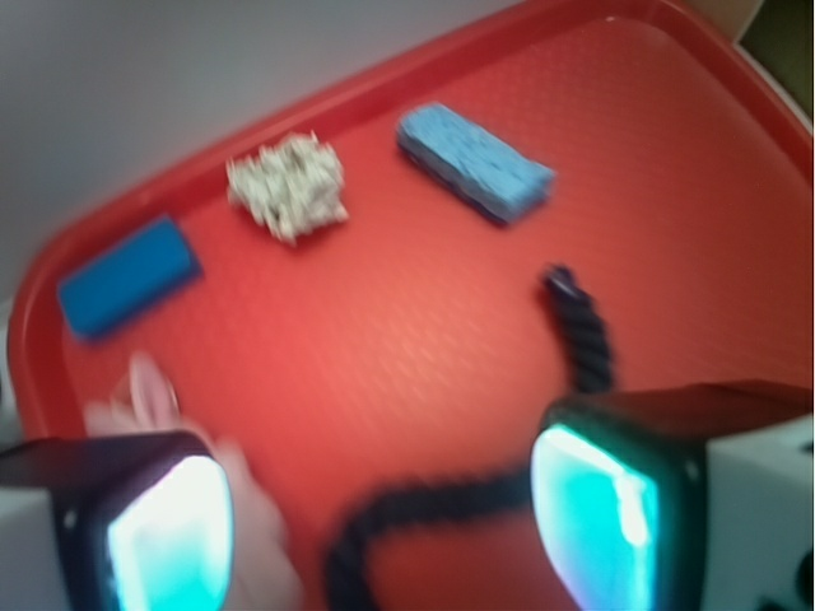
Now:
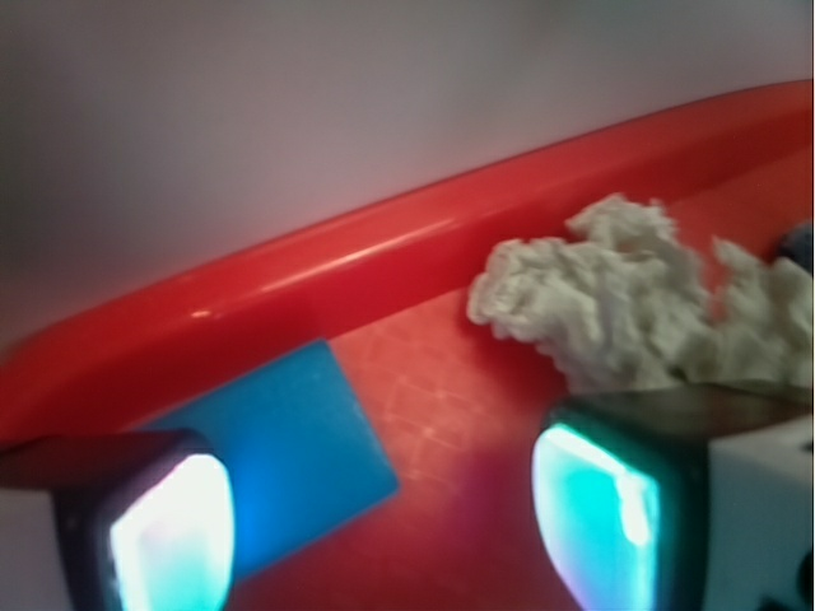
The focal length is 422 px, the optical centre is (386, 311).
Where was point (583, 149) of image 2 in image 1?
[279, 121]
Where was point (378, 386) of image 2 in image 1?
[197, 238]
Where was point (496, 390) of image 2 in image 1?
[247, 233]
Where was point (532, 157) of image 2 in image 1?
[254, 129]
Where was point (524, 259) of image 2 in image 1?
[240, 172]
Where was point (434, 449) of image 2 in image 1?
[219, 259]
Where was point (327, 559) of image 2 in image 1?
[175, 303]
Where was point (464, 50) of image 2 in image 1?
[189, 98]
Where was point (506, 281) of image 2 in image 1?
[234, 183]
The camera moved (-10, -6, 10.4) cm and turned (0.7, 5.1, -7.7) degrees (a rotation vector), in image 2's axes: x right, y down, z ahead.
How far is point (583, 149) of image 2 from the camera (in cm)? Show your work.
Same point in image 1: (279, 121)
Lens distortion: small
With the camera's turn undone = (279, 121) rotated by (-0.7, -5.1, 7.7) degrees = (266, 107)
Shift in x = 266 − 583 = -317 px
Pixels from centre = 266 − 386 = -120 px
Depth = (focal length × move right − pixels from centre × move ahead) / shift = (422 × (-10) − (-120) × 10.4) / (-317) = (-4220 − (-1248)) / (-317) = -2972 / (-317) = 9.4 cm
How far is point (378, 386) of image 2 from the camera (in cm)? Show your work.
Same point in image 1: (197, 238)
Lens distortion: small
With the camera's turn undone = (197, 238) rotated by (-0.7, -5.1, 7.7) degrees = (162, 212)
Shift in x = 162 − 378 = -216 px
Pixels from centre = 162 − 386 = -224 px
Depth = (focal length × move right − pixels from centre × move ahead) / shift = (422 × (-10) − (-224) × 10.4) / (-216) = (-4220 − (-2329.6)) / (-216) = -1890.4 / (-216) = 8.8 cm
